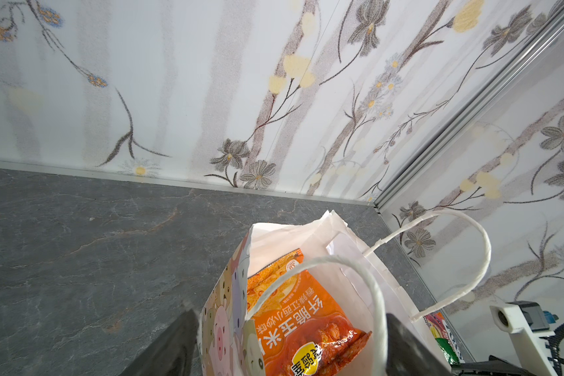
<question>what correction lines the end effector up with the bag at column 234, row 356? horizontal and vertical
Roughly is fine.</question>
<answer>To point right at the bag at column 234, row 356, I need to shift 0.04m to the left and 0.09m down.</answer>
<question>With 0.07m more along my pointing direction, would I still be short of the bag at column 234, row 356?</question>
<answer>No.</answer>
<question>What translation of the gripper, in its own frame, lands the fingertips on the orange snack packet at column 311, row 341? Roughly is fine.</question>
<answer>The hand-frame displacement from the fingertips to the orange snack packet at column 311, row 341 is 0.02m to the right, 0.13m down and 0.07m forward.</answer>
